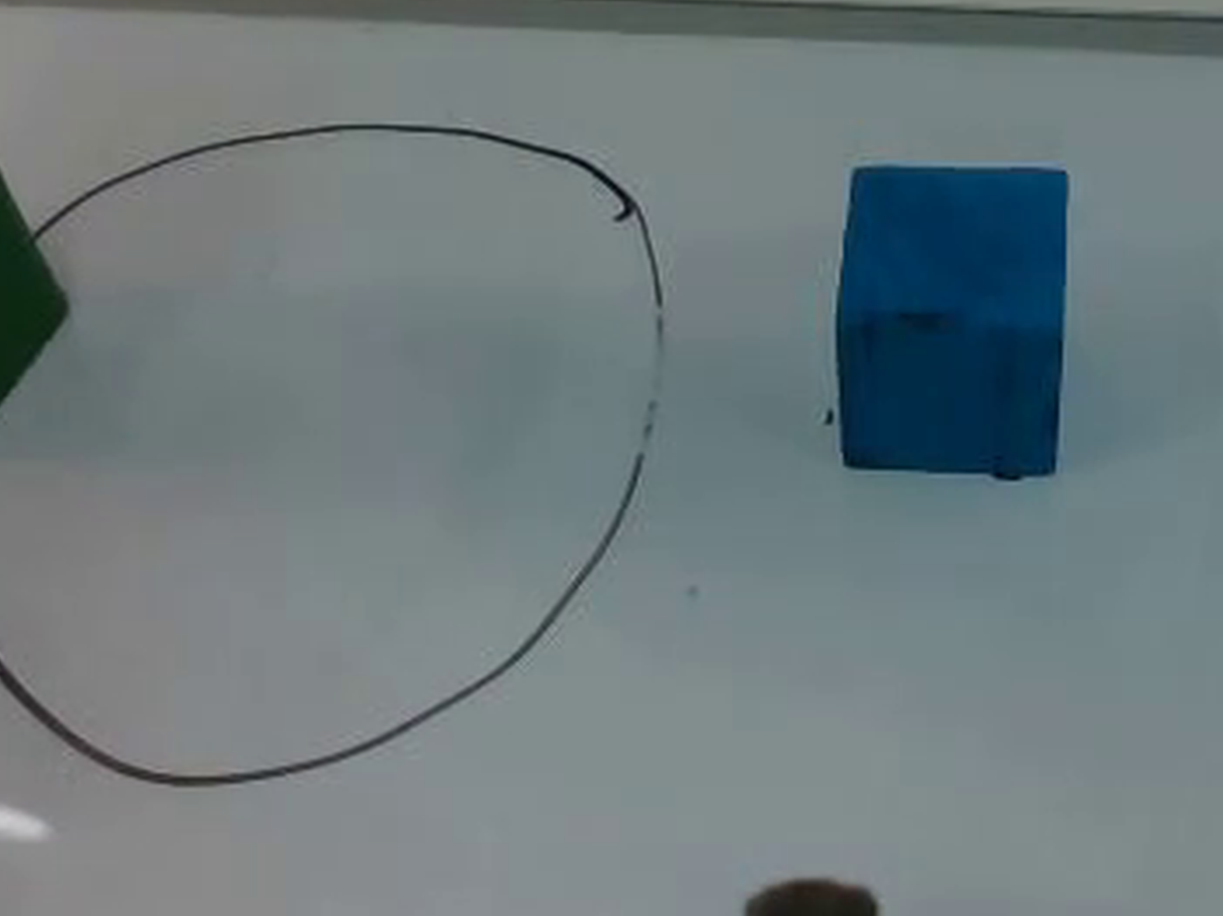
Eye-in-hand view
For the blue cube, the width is 4.6 cm.
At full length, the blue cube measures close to 6.7 cm.
